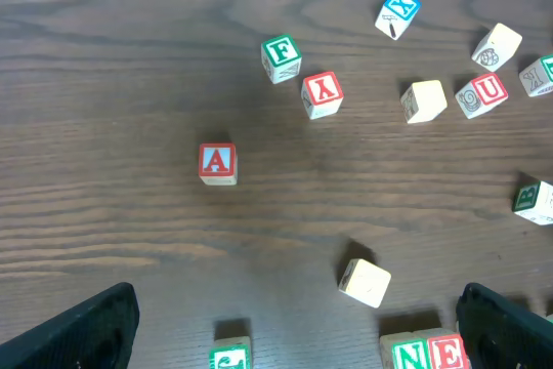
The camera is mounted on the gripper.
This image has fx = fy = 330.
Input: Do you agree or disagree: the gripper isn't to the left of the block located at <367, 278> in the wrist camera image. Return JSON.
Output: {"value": "disagree"}
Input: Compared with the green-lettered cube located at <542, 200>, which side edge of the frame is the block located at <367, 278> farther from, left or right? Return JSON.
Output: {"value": "right"}
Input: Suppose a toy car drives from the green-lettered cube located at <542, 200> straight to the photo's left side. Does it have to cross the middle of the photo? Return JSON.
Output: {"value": "yes"}
